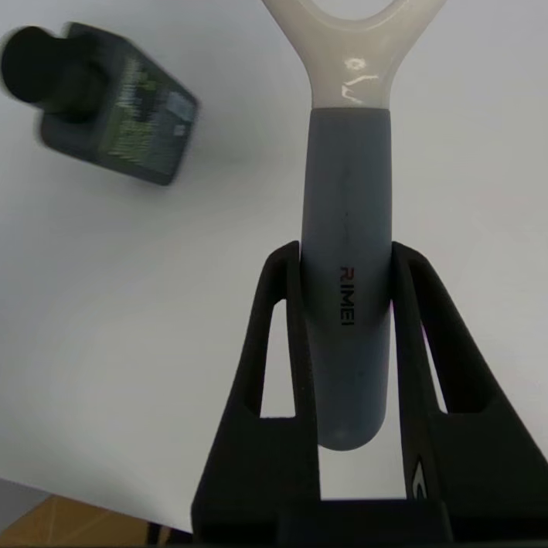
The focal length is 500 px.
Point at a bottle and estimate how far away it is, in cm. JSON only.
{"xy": [117, 108], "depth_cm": 24.6}
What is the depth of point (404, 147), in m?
0.32
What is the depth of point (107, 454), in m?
0.36
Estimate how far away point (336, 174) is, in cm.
11.1
